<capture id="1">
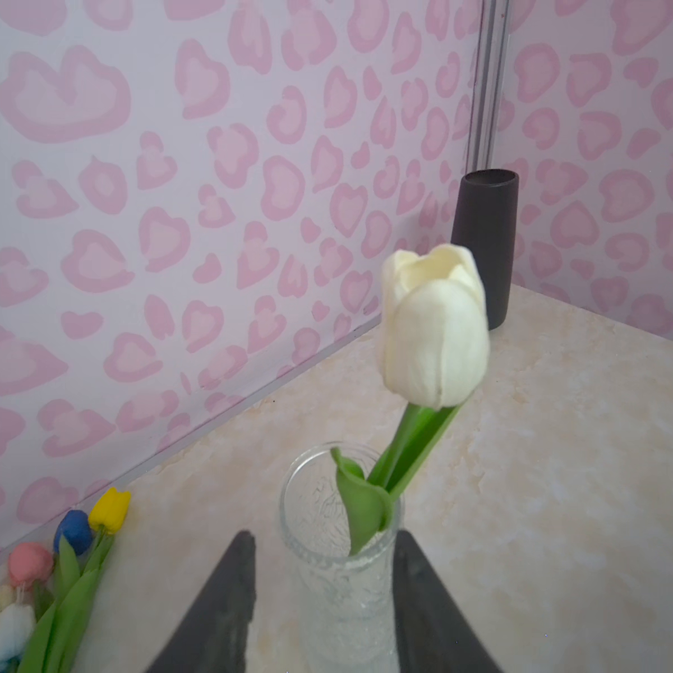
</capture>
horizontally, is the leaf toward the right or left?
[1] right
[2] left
[2]
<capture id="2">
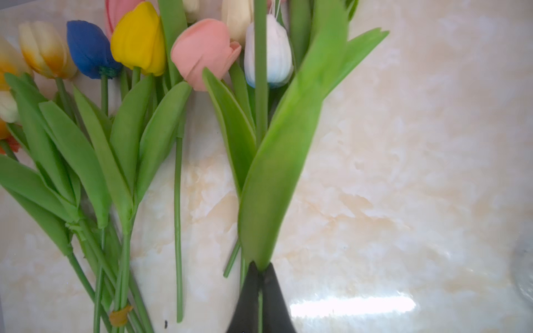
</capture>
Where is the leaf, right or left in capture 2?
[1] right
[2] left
[2]
